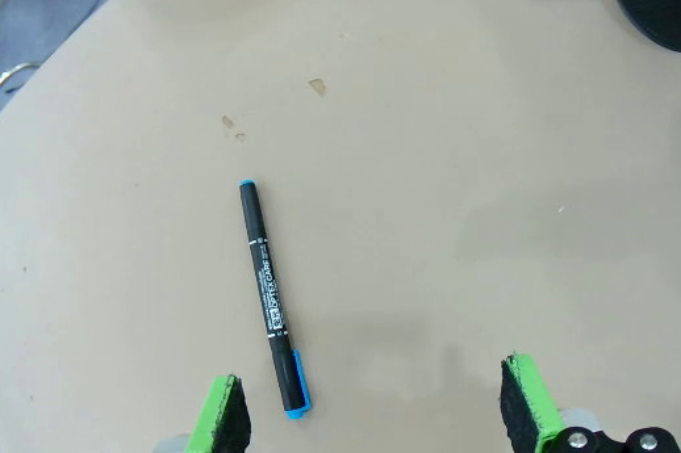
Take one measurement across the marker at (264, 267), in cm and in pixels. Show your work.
Real span ≈ 13.2 cm
Opposite edges: (244, 180), (300, 416)
Span in pixels = √((300 − 244)² + (416 − 180)²) = 243 px
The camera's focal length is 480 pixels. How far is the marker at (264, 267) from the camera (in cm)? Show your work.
Distance = focal length × real span ÷ span in pixels = 480 × 13.2 ÷ 243 = 26.1 cm
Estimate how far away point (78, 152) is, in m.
0.292
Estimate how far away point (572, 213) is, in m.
0.235
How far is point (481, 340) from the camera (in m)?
0.237
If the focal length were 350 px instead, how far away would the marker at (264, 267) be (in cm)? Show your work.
Distance = focal length × real span ÷ span in pixels = 350 × 13.2 ÷ 243 = 19.0 cm
